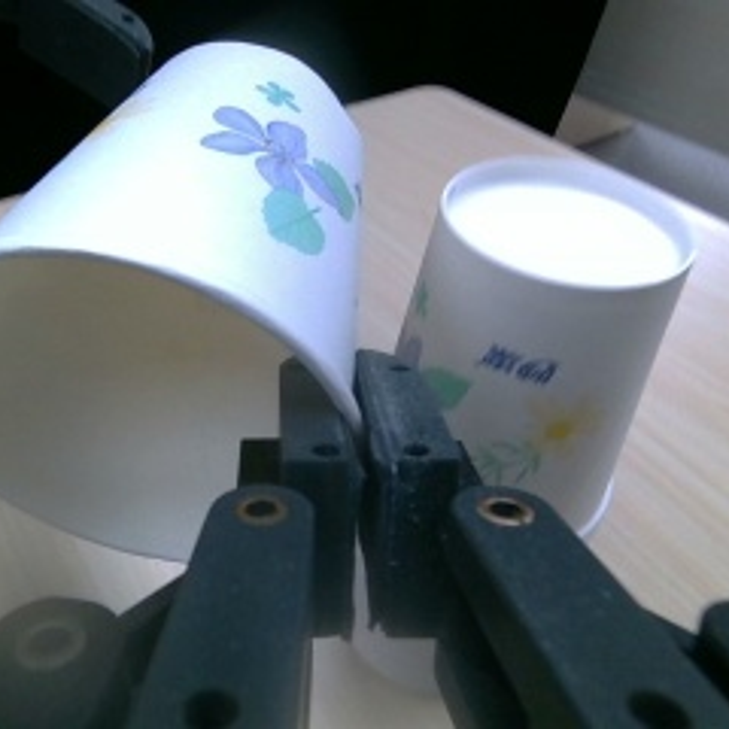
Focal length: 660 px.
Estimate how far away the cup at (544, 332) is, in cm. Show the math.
Real span: about 5.3 cm
Endpoints: (415, 288), (648, 369)
Span in pixels = sqrt((648 - 415)^2 + (369 - 288)^2) = 247 px
Distance from the camera = focal length * real span / span in pixels = 660 * 5.3 / 247 = 14.2 cm
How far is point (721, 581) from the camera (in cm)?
27.3
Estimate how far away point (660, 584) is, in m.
0.273
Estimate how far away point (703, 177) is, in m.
1.499
